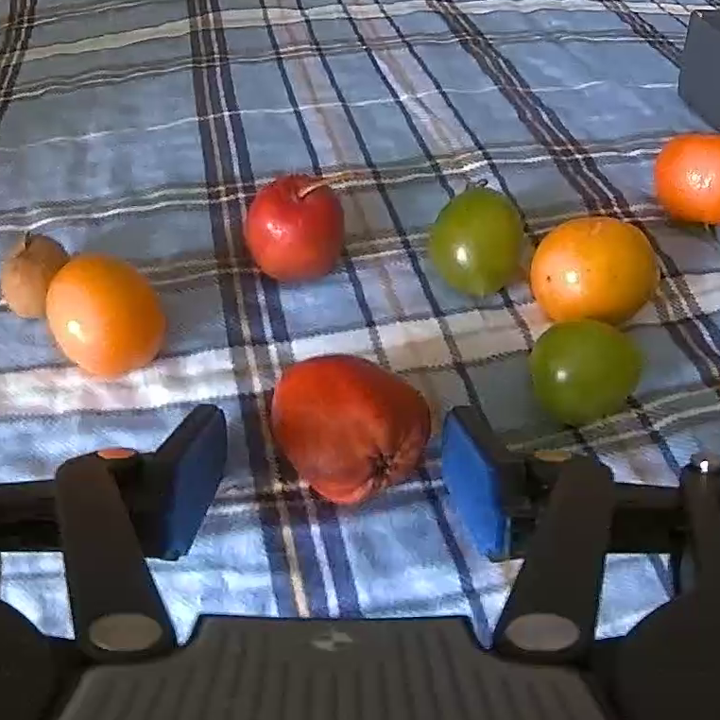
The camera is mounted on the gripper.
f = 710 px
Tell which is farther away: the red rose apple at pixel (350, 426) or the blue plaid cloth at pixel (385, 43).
The blue plaid cloth lies farther out.
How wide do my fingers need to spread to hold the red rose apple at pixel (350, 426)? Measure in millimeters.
Around 32 mm across.
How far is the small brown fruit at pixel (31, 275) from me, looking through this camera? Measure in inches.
Somewhere near 7.5 in.
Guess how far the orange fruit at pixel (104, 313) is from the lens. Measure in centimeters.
17.3 cm or so.
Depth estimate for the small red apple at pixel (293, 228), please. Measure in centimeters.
That's 19.8 cm.
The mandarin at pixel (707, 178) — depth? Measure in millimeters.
That's 208 mm.
